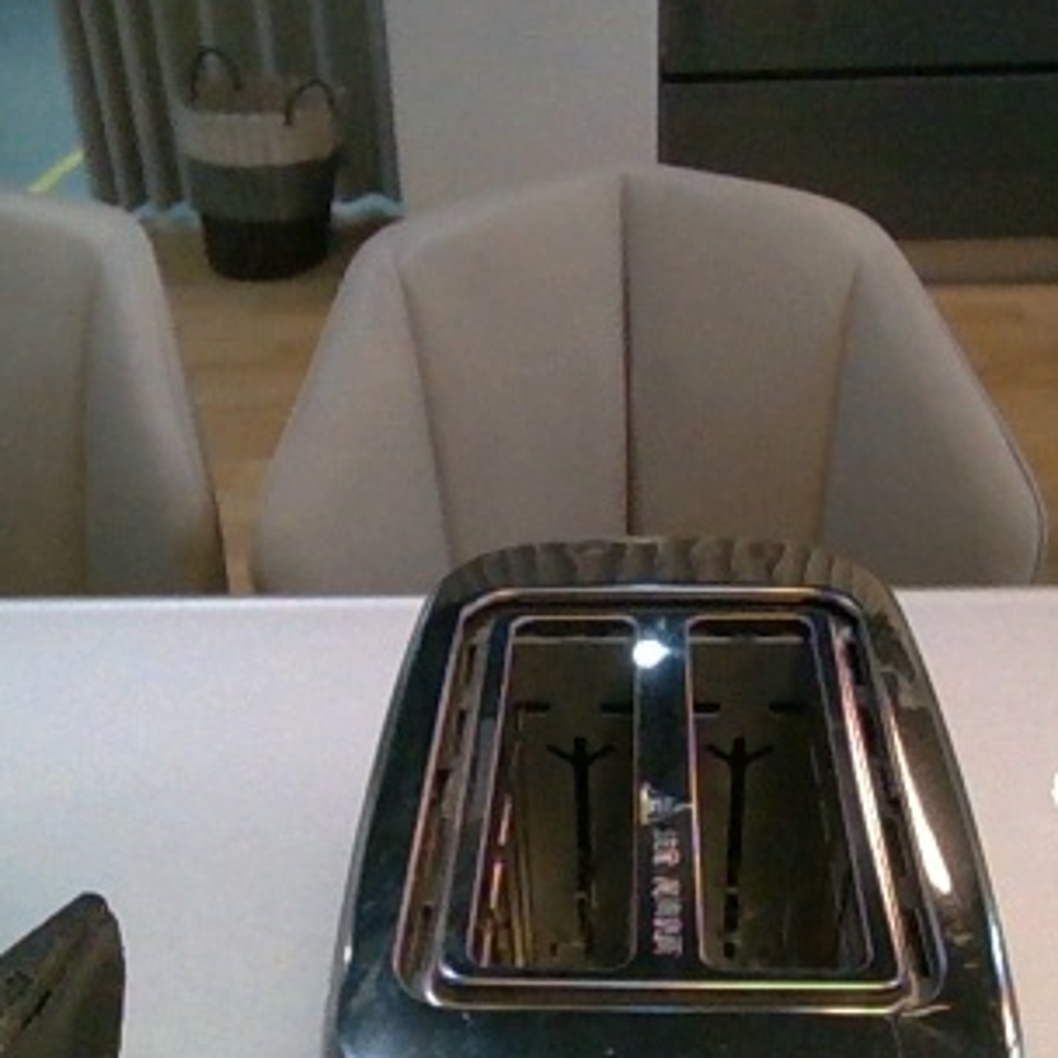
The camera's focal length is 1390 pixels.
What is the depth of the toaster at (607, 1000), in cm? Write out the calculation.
Actual span ≈ 14.3 cm
Edges: (332, 1000), (1011, 1000)
Apparent span = 1011 − 332 = 679 px
Depth = focal length × actual span / apparent span = 1390 × 14.3 / 679 = 29.3 cm
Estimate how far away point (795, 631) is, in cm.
41.7
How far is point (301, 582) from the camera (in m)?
0.838
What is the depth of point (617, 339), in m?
0.916
